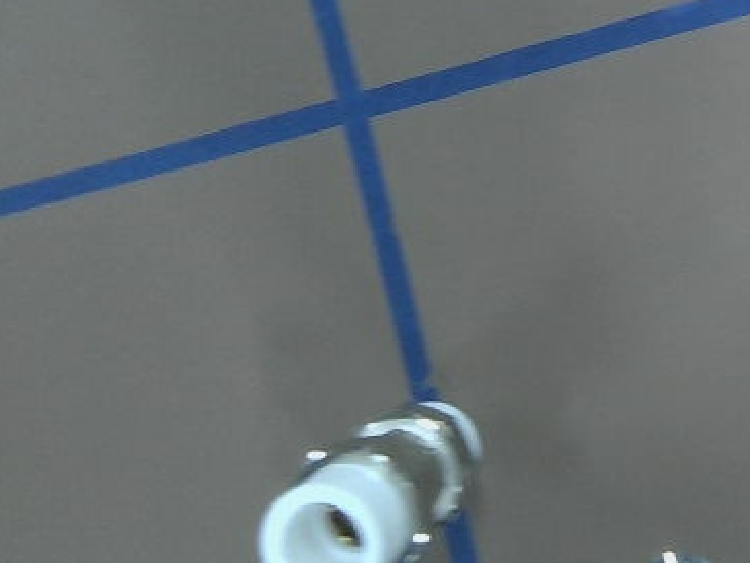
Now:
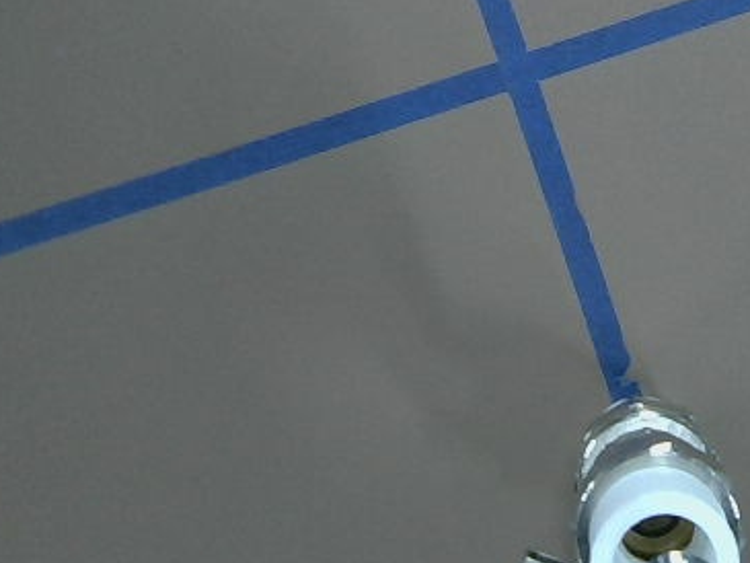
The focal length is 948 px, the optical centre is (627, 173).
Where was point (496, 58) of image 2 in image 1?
[334, 95]
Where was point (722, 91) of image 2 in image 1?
[527, 137]
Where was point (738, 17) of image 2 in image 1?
[546, 71]
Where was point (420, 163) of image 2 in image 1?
[266, 182]
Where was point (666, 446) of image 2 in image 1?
[376, 448]
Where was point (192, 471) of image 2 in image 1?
[72, 422]
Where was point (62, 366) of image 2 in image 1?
out of view
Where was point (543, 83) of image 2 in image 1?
[372, 120]
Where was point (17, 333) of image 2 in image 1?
out of view
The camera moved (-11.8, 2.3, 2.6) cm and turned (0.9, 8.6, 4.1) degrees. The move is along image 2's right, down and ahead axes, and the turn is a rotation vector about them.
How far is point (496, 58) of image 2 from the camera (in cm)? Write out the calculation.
Match in image 1: (334, 95)
Lens distortion: small
With the camera's turn undone = (334, 95) rotated by (-0.9, -8.6, -4.1) degrees = (165, 133)
Disparity in x = 165 - 496 = -331 px
Pixels from centre = 165 - 627 = -462 px
Depth = (focal length × move right - pixels from centre × move ahead) / disparity = (948 × (-11.8) - (-462) × 2.6) / (-331) = (-11186.4 - (-1201.2)) / (-331) = -9985.2 / (-331) = 30.2 cm
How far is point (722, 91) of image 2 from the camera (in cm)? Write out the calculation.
Match in image 1: (527, 137)
Lens distortion: small
With the camera's turn undone = (527, 137) rotated by (-0.9, -8.6, -4.1) degrees = (378, 164)
Disparity in x = 378 - 722 = -344 px
Pixels from centre = 378 - 627 = -249 px
Depth = (focal length × move right - pixels from centre × move ahead) / disparity = (948 × (-11.8) - (-249) × 2.6) / (-344) = (-11186.4 - (-647.4)) / (-344) = -10539 / (-344) = 30.6 cm
